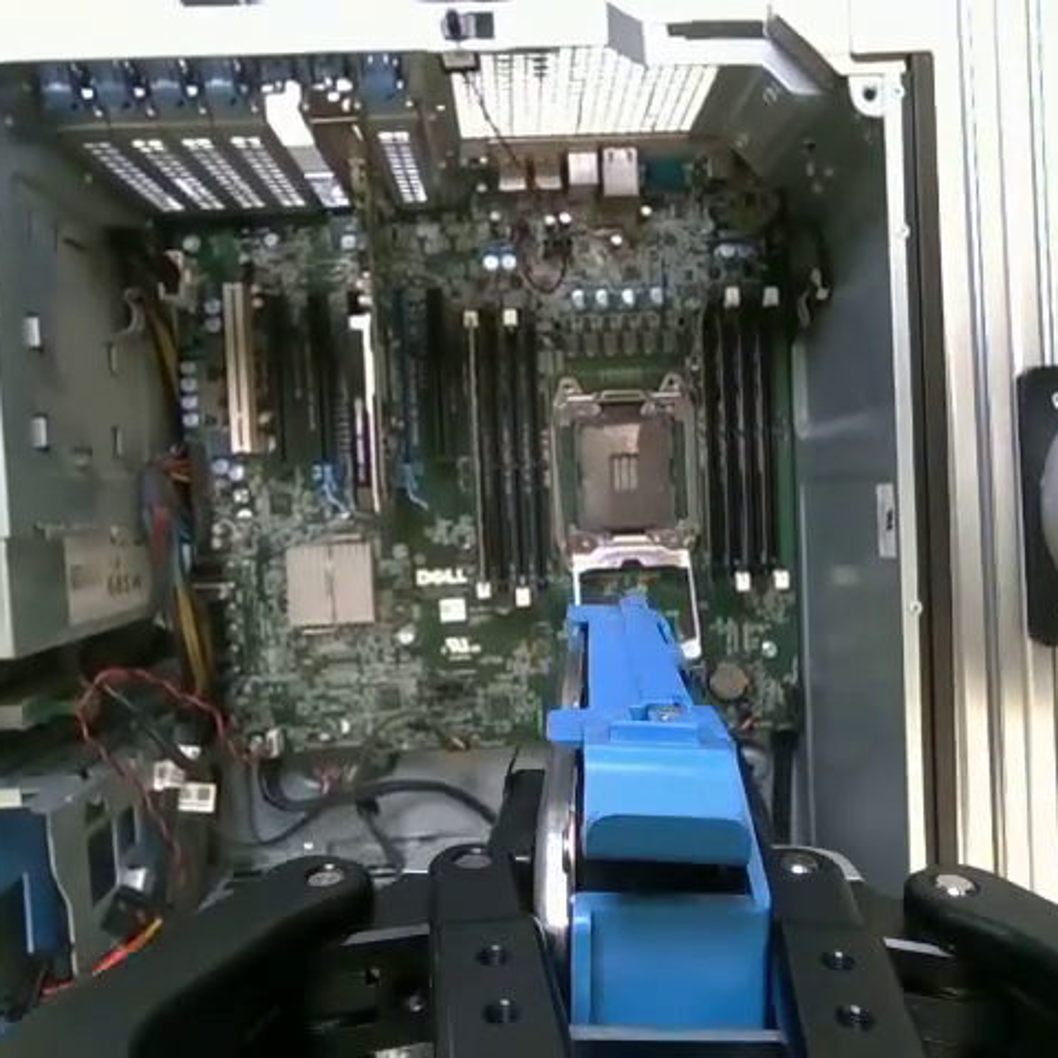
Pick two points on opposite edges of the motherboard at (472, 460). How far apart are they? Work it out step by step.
Real size ≈ 31.6 cm
Edge pixels: (194, 476), (791, 442)
Apparent size = √((791 − 194)² + (476 − 442)²) = 598 px
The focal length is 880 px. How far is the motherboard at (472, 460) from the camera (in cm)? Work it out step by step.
Depth = focal length × real size / apparent size = 880 × 31.6 / 598 = 46.5 cm
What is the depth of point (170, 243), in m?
0.449
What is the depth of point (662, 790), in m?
0.107
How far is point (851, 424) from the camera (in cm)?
39.7
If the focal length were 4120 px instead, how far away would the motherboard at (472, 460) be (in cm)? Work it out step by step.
Depth = focal length × real size / apparent size = 4120 × 31.6 / 598 = 217.7 cm
